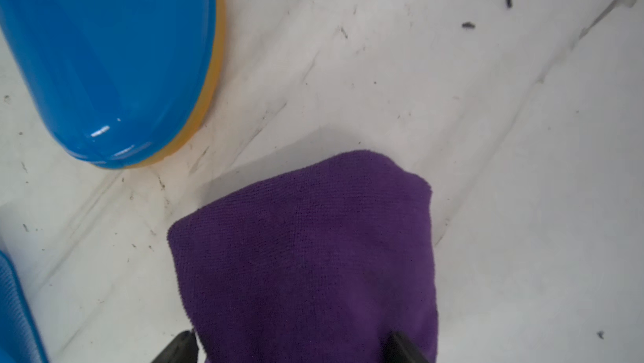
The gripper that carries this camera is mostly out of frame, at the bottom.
Prompt: Which way and how far, horizontally and vertically, to line the fingers up with the purple cloth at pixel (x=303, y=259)?
Response: Left: 0.2 cm, up: 2.9 cm.

Prompt: Measured only along the gripper's pointing direction, how far away from the fingertips is the purple cloth?
Response: 1.0 cm.

